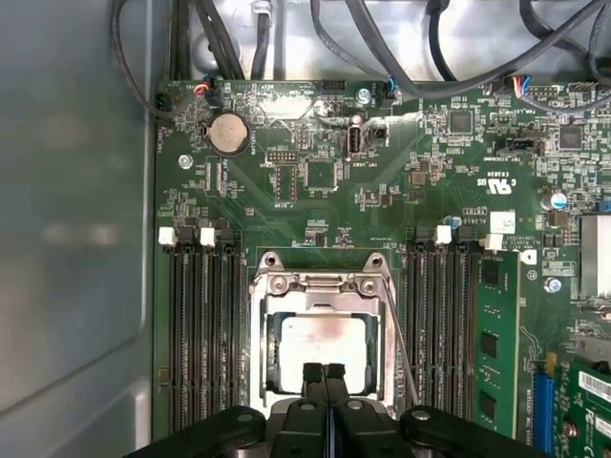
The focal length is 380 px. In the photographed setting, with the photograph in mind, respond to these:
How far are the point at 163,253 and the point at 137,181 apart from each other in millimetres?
39

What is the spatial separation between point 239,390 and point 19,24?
0.177 metres

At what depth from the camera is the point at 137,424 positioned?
196mm

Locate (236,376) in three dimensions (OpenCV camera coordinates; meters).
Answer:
(-0.035, 0.075, 0.198)

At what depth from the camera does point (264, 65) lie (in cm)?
21.7

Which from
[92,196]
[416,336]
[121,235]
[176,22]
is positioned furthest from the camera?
[176,22]

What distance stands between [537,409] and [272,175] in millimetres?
184

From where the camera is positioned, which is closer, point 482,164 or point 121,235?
point 121,235

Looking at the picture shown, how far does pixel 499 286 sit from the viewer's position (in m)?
0.174

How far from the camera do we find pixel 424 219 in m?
0.199

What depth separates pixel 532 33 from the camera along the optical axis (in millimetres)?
191

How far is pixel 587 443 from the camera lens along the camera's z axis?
6.47 inches

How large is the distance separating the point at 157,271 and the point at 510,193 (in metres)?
0.191

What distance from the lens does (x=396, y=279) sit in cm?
19.9

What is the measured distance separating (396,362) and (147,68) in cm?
20.0

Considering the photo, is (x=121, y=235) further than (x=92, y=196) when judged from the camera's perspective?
Yes

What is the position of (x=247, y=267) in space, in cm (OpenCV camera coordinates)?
(-2.9, 1.8, 20.1)

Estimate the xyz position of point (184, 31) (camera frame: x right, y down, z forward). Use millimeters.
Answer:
(-68, -116, 217)

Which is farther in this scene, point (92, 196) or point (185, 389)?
point (185, 389)

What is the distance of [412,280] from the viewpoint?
0.197 metres

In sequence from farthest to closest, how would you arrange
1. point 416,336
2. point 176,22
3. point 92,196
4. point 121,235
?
point 176,22, point 416,336, point 121,235, point 92,196

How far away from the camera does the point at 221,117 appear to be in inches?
7.71

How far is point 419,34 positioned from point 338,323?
167mm
